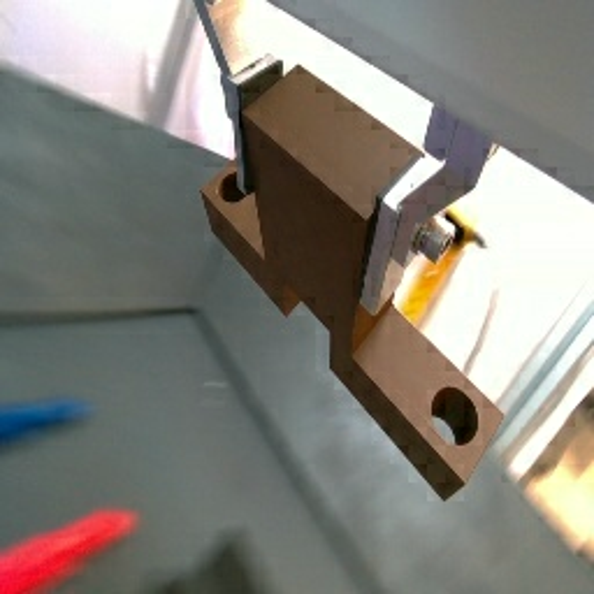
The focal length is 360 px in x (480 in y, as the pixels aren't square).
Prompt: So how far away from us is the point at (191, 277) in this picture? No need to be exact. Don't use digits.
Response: five hundred eighty-three millimetres

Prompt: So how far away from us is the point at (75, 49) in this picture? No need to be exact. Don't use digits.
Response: seven hundred sixty-two millimetres

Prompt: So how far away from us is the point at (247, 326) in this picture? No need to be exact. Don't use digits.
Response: five hundred sixty-four millimetres

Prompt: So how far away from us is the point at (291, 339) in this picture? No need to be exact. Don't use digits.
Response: five hundred forty-eight millimetres

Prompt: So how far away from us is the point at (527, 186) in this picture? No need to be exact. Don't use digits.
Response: five hundred thirty-eight millimetres

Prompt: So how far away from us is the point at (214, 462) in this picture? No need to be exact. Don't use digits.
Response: four hundred sixteen millimetres

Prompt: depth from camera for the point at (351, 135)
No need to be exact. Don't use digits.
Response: one hundred twenty-nine millimetres

